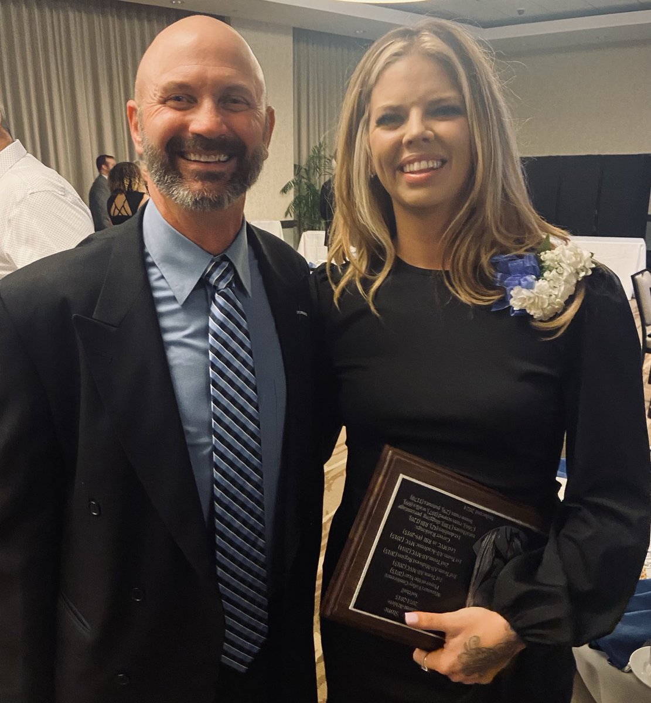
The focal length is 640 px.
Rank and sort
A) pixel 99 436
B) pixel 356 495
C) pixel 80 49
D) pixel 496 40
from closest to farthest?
1. pixel 99 436
2. pixel 356 495
3. pixel 80 49
4. pixel 496 40

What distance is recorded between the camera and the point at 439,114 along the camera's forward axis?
1.23m

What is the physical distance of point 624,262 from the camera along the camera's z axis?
22.8 ft

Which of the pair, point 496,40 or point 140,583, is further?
point 496,40

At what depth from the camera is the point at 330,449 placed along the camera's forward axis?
1.57m

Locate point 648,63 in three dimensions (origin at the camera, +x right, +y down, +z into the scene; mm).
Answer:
(5020, -4478, 9906)

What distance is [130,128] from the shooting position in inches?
54.6

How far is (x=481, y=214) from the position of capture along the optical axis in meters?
1.26

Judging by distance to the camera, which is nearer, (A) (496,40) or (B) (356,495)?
(B) (356,495)

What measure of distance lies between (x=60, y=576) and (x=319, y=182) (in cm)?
910

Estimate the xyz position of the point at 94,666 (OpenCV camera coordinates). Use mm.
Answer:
(-422, 575, 1164)

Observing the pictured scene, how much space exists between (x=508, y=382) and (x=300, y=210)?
28.2 ft

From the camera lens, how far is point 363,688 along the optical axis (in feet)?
4.36

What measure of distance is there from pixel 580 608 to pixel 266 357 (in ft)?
2.46

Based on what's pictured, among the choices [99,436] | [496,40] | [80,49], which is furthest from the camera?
[496,40]

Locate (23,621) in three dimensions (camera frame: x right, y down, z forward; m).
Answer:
(-0.55, 0.49, 1.16)

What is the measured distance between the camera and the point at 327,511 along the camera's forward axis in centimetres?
340

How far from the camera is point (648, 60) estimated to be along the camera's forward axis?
32.5 feet

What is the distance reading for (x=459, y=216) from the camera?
1259 mm

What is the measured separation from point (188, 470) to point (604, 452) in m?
0.75

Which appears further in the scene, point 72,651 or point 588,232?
point 588,232

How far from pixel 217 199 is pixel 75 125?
727 cm

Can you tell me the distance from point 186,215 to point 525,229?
2.26ft
